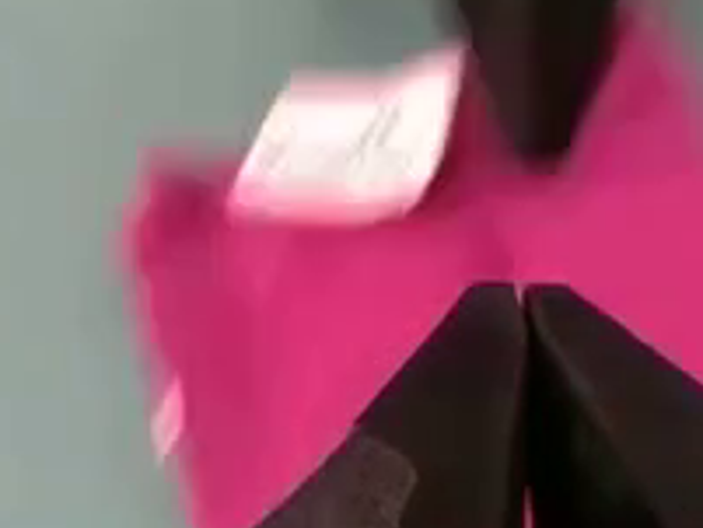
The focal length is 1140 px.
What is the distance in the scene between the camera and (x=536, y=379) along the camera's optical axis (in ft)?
0.294

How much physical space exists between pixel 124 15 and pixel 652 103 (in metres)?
0.177

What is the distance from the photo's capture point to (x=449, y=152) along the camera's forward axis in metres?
0.254

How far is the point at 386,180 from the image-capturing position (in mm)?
253

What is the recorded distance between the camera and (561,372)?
8.7 centimetres

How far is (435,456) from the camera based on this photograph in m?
0.072

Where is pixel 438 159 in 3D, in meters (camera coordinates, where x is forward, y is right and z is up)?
(0.251, 0.020, 0.024)

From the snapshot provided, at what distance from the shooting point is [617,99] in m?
0.249

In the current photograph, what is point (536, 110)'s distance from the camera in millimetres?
225

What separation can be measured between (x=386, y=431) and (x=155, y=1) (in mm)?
292

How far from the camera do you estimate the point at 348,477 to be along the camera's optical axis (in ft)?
0.231

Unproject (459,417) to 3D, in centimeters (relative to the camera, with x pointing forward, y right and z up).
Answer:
(7.8, 0.7, -1.0)

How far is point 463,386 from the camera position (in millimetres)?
83

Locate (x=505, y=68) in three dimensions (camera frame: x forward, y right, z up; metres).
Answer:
(0.224, 0.031, 0.039)
